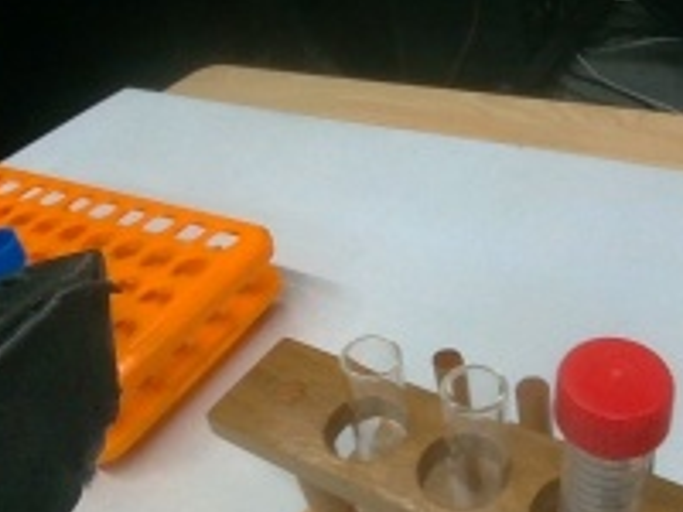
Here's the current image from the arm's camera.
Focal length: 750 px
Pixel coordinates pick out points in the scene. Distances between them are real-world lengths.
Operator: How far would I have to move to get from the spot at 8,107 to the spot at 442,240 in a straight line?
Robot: 1.113 m.
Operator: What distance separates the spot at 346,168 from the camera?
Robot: 0.480 m.
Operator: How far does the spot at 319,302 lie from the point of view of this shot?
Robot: 0.379 m.
